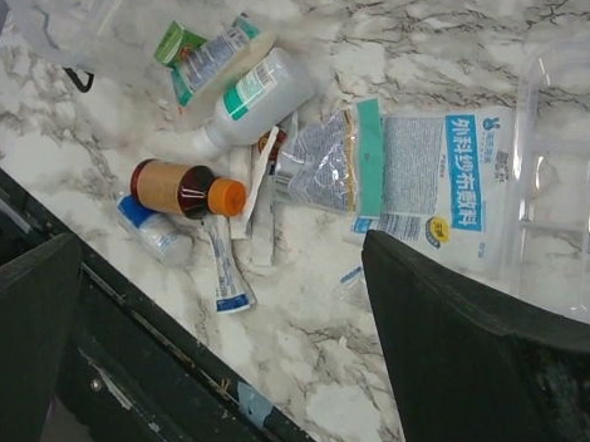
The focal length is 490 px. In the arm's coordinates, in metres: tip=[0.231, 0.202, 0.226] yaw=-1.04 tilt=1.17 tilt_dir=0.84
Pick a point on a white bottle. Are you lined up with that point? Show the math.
White bottle: pixel (278, 86)
Spot straight below the gripper: (423, 257)
Offset right in the picture ~ -0.078 m
Offset up in the picture ~ 0.122 m
Picture right, in the arm's axes = (cos(yaw), sin(yaw)) = (cos(-1.04), sin(-1.04)) = (0.506, -0.862)
Picture up, in the arm's axes = (-sin(yaw), cos(yaw)) = (0.862, 0.506)
Move = offset right * picture right + offset up * picture up = -0.078 * (0.506, -0.862) + 0.122 * (0.862, 0.506) = (0.066, 0.129) m
New position = tip + move = (0.231, 0.202) + (0.066, 0.129) = (0.297, 0.331) m
Distance to move = sqrt(0.066**2 + 0.129**2) = 0.145 m
Lined up (within 0.02 m)? 0.145 >= 0.02, so no
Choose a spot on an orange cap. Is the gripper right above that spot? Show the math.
Orange cap: pixel (227, 192)
Spot straight below the gripper: (423, 257)
Offset right in the picture ~ -0.132 m
Offset up in the picture ~ 0.053 m
Picture right, in the arm's axes = (cos(yaw), sin(yaw)) = (cos(-1.04), sin(-1.04)) = (0.506, -0.862)
Picture up, in the arm's axes = (-sin(yaw), cos(yaw)) = (0.862, 0.506)
Move = offset right * picture right + offset up * picture up = -0.132 * (0.506, -0.862) + 0.053 * (0.862, 0.506) = (-0.021, 0.141) m
New position = tip + move = (0.231, 0.202) + (-0.021, 0.141) = (0.210, 0.343) m
Distance to move = sqrt((-0.021)**2 + 0.141**2) = 0.143 m
Lined up (within 0.02 m)? 0.143 >= 0.02, so no
